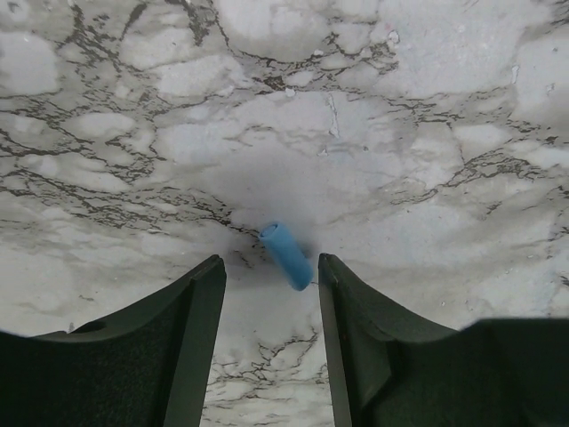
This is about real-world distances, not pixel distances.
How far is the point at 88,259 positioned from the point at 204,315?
0.250 feet

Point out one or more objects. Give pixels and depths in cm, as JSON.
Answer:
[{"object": "stubby blue pen cap", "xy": [287, 256], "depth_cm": 15.1}]

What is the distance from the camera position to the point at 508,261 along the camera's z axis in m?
0.170

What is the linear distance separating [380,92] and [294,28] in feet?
0.134

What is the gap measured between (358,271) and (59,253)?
0.447ft

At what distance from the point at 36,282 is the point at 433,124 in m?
0.188

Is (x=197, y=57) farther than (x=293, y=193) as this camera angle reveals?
No

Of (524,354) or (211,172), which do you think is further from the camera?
(211,172)

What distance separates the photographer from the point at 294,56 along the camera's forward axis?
130 millimetres

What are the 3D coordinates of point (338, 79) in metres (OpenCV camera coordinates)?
(0.019, -0.053, 0.134)

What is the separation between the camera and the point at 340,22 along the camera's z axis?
0.416 feet

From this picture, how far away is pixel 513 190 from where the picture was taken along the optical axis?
15.6 cm

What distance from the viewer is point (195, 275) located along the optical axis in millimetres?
116

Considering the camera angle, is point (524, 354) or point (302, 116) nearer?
point (524, 354)

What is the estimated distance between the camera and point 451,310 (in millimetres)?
179

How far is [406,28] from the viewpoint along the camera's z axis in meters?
0.129

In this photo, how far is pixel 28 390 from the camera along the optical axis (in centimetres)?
4.0

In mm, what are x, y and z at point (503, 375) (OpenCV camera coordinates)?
(20, 15, 32)
